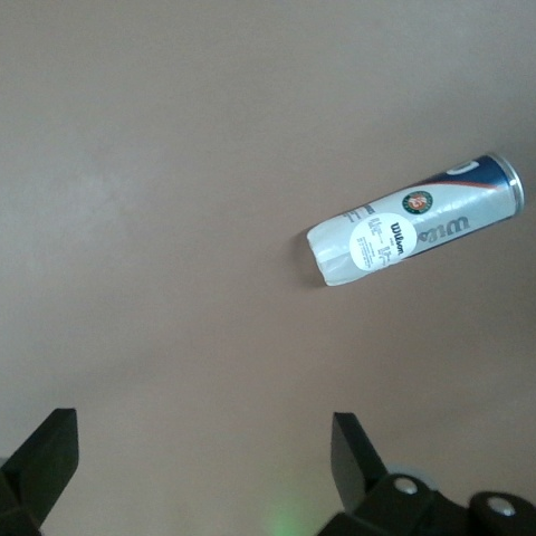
Relative to the gripper, the can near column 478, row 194 is on the right.
